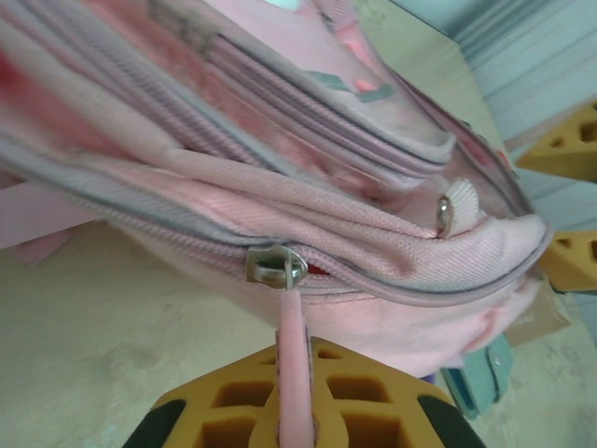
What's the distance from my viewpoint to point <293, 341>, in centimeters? About 6.7 centimeters from the camera.
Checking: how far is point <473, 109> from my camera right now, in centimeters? Looks like 65.4 centimeters.
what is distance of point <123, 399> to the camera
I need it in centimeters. 17.2 centimeters or so.
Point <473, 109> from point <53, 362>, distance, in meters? Looks like 0.707 meters.
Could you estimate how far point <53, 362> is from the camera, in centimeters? 16.1 centimeters from the camera.
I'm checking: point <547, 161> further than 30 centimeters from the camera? Nope
